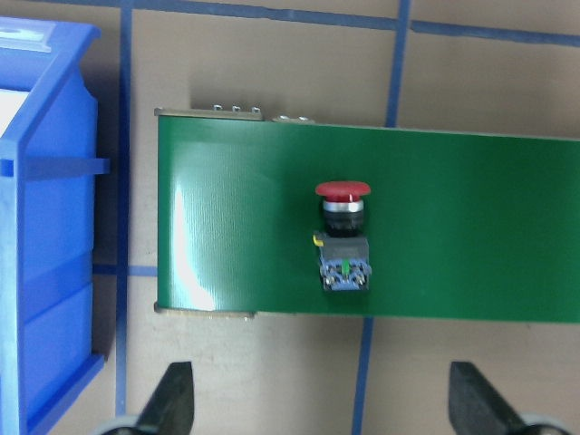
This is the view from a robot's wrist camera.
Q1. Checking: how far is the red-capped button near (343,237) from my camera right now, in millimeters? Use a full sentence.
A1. The estimated depth of the red-capped button near (343,237) from the camera is 314 mm.

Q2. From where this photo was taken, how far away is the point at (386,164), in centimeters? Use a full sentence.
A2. The point at (386,164) has a depth from the camera of 32 cm.

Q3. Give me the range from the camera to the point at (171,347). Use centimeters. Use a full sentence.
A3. From where the picture was taken, the point at (171,347) is about 41 cm away.

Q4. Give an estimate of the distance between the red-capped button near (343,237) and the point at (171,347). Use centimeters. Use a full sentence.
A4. The distance separating the red-capped button near (343,237) and the point at (171,347) is roughly 22 cm.

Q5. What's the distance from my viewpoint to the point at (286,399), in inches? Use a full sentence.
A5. The point at (286,399) has a depth from the camera of 17 in.

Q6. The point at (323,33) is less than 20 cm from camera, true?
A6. No.

